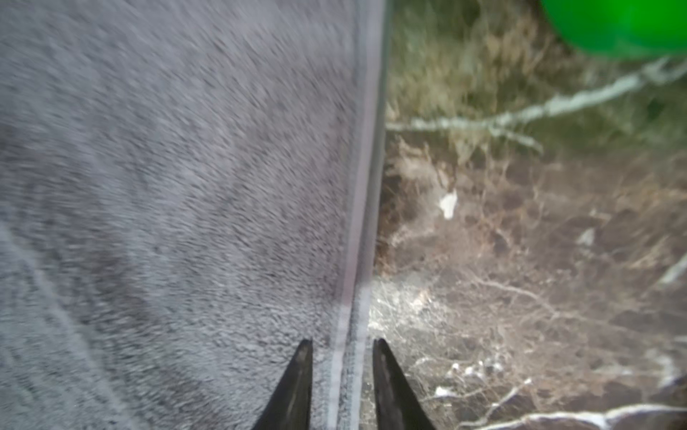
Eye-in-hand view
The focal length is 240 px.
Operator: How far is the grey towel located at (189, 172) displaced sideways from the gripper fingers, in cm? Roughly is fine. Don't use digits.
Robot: left by six centimetres
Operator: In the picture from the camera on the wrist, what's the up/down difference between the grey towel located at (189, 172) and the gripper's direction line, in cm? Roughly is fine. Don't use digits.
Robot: up by six centimetres
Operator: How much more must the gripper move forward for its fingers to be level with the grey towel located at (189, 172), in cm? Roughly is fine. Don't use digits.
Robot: four centimetres
